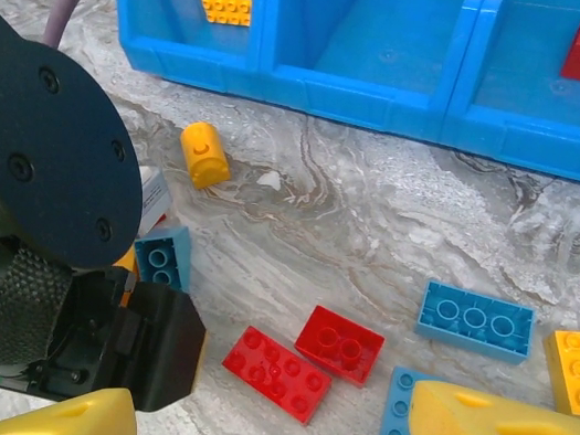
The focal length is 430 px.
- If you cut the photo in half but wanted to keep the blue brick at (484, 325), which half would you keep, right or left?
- Right
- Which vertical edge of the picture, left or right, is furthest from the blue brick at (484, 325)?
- Left
